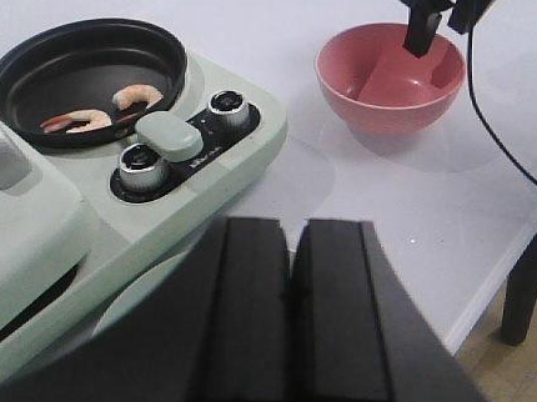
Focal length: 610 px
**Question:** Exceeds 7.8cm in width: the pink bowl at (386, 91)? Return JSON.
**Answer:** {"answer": true}

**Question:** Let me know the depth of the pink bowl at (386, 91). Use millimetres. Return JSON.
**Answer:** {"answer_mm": 594}

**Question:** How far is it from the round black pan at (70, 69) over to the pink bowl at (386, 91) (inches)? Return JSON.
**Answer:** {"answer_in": 11.8}

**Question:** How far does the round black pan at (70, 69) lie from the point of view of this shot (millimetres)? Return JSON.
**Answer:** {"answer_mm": 573}

